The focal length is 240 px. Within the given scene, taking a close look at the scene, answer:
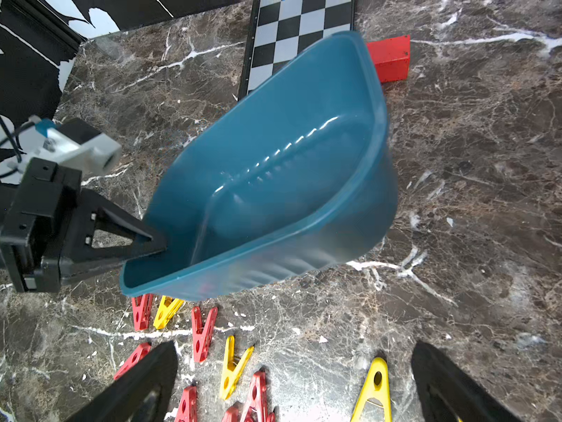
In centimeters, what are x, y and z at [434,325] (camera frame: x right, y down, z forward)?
(13.9, 9.6, 20.4)

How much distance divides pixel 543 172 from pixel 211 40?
18.60 inches

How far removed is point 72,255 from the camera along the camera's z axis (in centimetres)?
18.5

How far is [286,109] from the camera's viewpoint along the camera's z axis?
0.223 m

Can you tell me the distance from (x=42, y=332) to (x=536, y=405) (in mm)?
613

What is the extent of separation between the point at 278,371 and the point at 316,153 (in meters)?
0.211

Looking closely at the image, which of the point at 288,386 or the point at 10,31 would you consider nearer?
the point at 288,386

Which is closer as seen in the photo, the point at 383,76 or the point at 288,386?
the point at 288,386

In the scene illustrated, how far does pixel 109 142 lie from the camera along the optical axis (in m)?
0.255

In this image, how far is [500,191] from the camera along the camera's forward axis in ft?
0.691

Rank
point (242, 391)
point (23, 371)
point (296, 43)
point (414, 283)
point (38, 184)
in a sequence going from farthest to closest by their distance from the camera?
point (23, 371)
point (296, 43)
point (242, 391)
point (414, 283)
point (38, 184)

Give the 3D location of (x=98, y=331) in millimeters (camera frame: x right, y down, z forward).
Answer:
(-258, 160, 346)

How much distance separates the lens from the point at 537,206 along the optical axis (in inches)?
7.78

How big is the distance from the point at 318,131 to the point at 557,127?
0.219m

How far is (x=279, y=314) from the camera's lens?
25.7cm

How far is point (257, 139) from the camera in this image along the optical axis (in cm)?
25.2

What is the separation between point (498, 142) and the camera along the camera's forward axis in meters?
0.221
